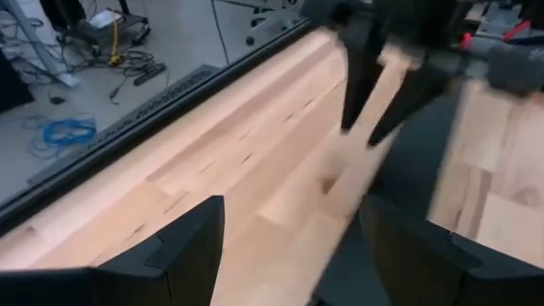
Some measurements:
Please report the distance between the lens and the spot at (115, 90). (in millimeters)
Maybe 1982 mm.
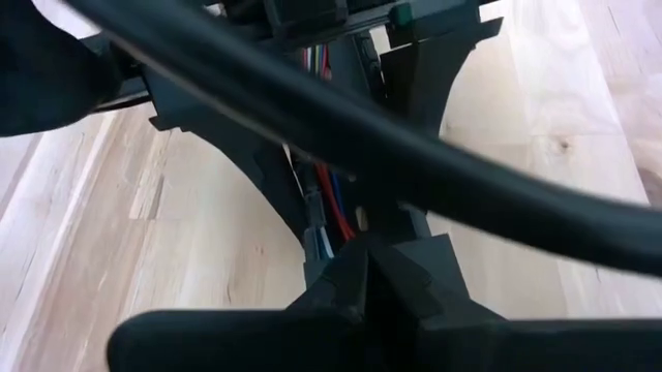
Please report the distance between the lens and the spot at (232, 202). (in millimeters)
Maybe 165 mm.
